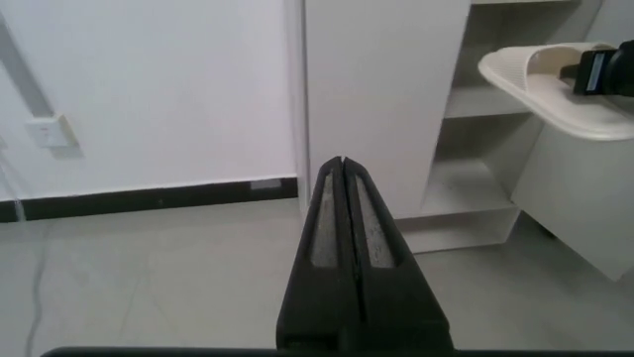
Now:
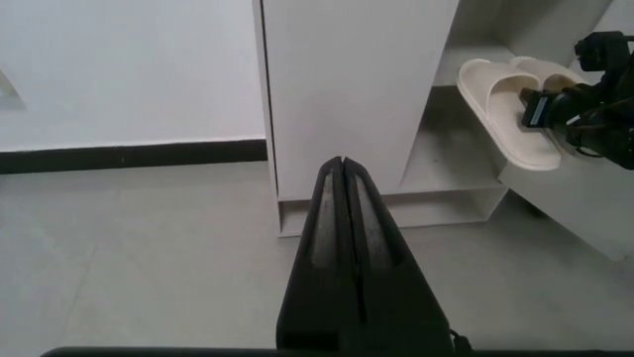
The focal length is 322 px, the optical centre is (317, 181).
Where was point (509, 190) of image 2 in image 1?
[522, 212]
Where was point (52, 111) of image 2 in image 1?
[106, 158]
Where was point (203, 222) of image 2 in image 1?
[239, 254]
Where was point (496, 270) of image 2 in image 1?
[519, 287]
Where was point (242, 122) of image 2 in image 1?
[272, 162]
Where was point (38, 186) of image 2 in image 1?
[85, 227]
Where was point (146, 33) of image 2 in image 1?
[195, 88]
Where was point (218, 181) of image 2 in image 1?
[250, 217]
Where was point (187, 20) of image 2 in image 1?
[230, 76]
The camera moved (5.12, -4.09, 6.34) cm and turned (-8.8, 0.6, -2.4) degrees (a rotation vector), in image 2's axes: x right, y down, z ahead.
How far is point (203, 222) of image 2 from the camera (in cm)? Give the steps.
In image 1: (239, 254)
Lens distortion: small
Corrected for the turn = (239, 254) rotated by (8.8, -0.6, 2.4) degrees = (235, 200)
Shift in x = 235 - 203 = 32 px
Pixels from centre = 235 - 317 = -82 px
Depth = (focal length · move right - pixels from centre · move ahead) / shift = (322 · 5.12 - (-82) · 6.34) / 32 = (1648.64 - (-519.88)) / 32 = 2168.52 / 32 = 67.8 cm
